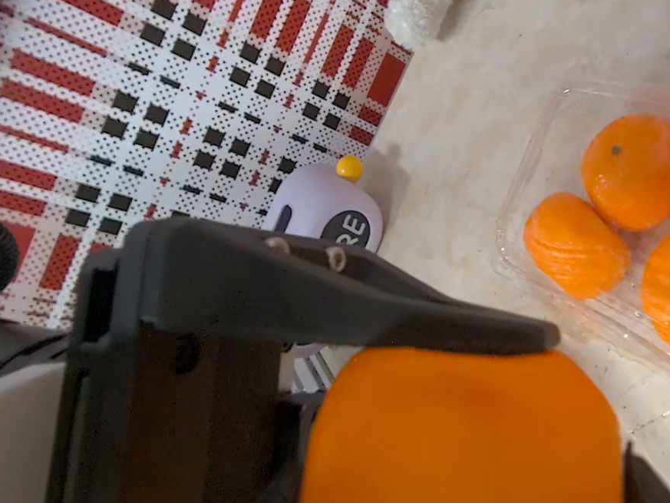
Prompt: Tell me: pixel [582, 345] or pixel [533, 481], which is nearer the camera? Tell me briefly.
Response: Pixel [533, 481], it seems.

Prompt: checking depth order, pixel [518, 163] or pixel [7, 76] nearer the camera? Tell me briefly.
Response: Pixel [518, 163] is nearer.

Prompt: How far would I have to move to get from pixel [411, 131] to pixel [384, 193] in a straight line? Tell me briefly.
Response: approx 7.9 cm

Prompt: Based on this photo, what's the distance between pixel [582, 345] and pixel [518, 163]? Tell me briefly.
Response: About 17.2 cm apart.

